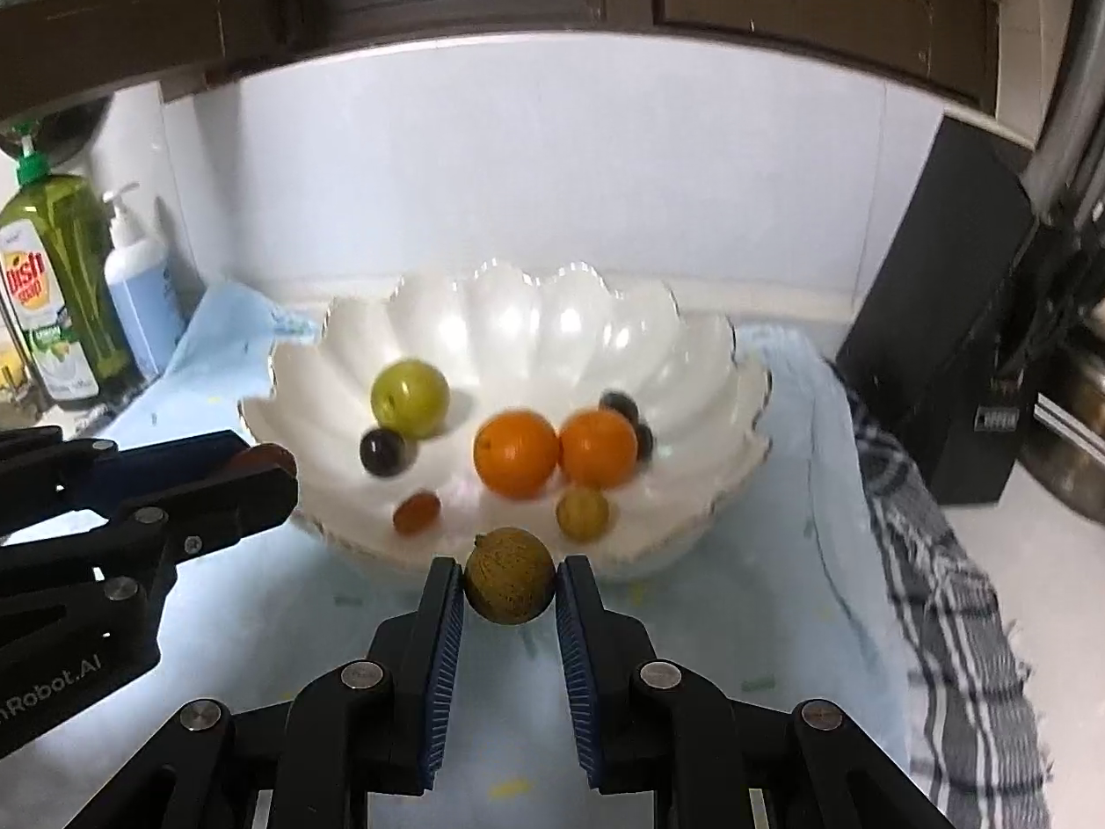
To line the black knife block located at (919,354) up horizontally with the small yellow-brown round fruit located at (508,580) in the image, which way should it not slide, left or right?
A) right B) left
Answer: A)
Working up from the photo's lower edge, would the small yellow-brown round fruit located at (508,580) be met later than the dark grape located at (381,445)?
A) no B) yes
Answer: A)
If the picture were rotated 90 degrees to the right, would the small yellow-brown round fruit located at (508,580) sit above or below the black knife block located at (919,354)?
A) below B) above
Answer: B)
